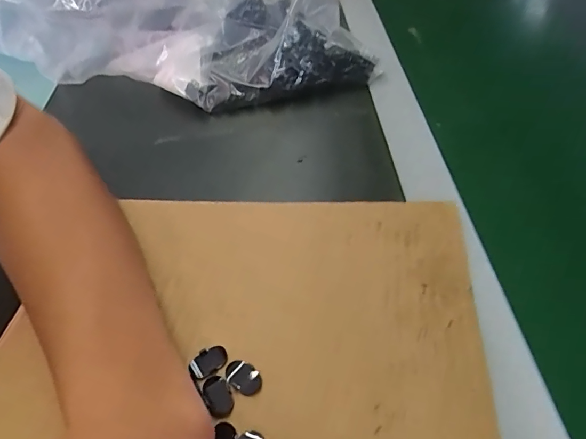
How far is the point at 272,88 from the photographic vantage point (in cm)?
37.4

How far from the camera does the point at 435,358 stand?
21.1 centimetres

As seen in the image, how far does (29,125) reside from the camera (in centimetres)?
26.5

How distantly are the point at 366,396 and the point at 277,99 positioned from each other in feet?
0.869

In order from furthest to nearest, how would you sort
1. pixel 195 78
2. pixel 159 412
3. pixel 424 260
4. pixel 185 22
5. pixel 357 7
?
pixel 357 7 → pixel 185 22 → pixel 195 78 → pixel 424 260 → pixel 159 412

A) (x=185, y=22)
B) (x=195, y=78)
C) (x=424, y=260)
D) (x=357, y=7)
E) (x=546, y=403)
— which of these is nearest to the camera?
(x=546, y=403)

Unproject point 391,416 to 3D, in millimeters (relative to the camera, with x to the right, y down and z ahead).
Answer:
(47, 95, 199)

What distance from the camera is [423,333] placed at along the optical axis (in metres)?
0.223

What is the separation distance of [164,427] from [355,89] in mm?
314

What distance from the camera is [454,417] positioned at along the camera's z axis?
192 mm

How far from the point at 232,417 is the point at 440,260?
14.6 centimetres

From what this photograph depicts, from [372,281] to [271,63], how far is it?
22.1 cm

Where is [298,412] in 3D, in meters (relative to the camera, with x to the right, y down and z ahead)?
(0.003, 0.096, 0.210)

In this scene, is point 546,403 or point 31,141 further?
point 31,141

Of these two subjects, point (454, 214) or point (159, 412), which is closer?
point (159, 412)

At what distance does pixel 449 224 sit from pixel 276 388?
0.481 ft

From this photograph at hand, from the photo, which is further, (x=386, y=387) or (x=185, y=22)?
(x=185, y=22)

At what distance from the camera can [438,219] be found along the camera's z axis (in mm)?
271

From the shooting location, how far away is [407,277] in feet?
0.805

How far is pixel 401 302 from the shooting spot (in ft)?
0.784

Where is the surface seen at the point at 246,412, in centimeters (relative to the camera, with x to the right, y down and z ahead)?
(-2.3, 9.6, 21.1)

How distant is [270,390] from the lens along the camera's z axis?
0.219 meters

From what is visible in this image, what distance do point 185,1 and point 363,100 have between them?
9.13 inches
